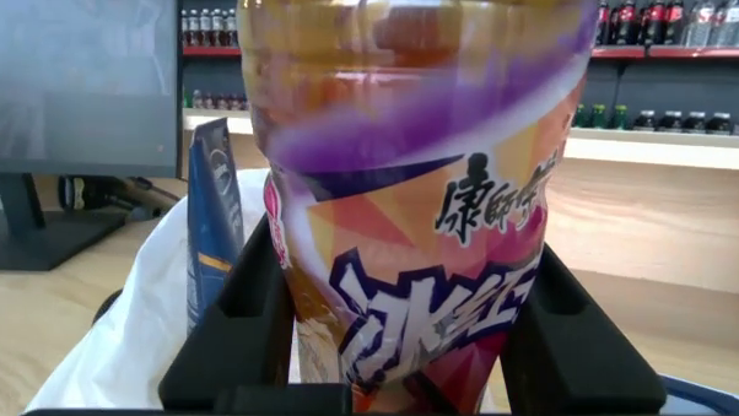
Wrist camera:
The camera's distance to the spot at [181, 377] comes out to 6.5 centimeters.
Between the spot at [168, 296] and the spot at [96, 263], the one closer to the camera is the spot at [168, 296].
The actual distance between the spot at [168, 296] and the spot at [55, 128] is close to 36.9 centimeters.
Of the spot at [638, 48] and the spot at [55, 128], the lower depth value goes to the spot at [55, 128].
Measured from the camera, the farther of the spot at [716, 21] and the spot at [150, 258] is the spot at [716, 21].
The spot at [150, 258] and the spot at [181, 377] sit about 25.3 centimeters from each other.
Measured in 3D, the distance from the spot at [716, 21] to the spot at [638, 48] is 23.9 centimeters.
